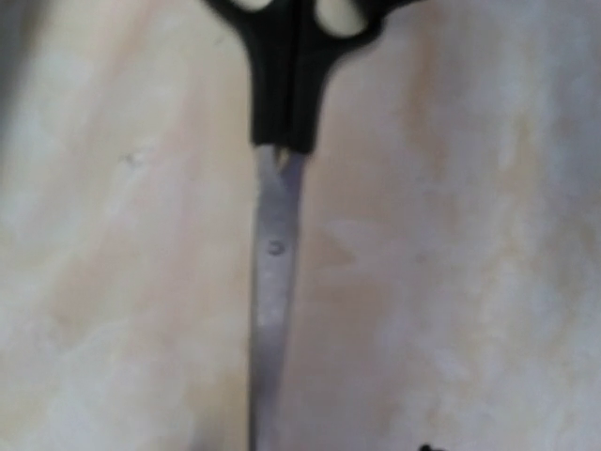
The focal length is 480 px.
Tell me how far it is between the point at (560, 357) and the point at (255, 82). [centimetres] Estimated: 16.6cm.
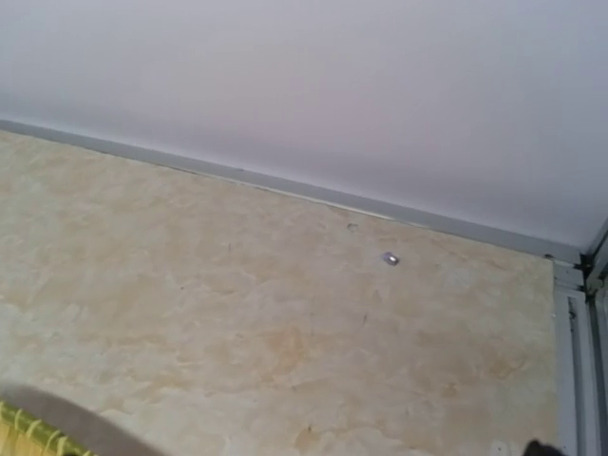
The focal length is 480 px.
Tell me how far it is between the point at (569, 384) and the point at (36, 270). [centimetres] Estimated: 46.8cm.
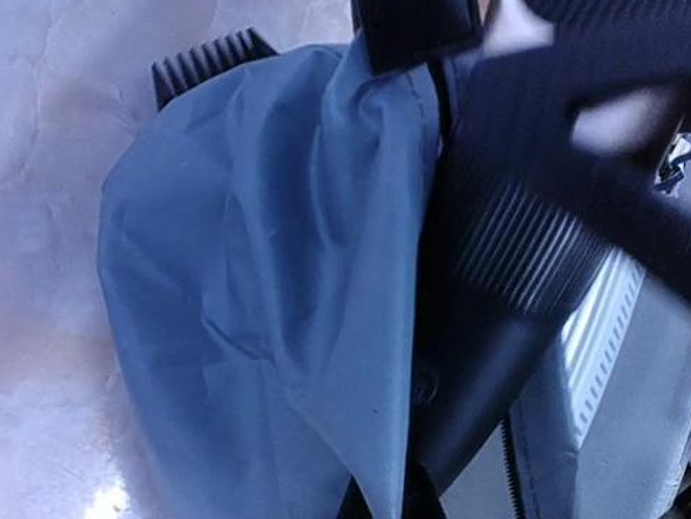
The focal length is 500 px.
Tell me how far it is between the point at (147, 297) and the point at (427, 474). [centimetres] Estimated: 8.5cm.
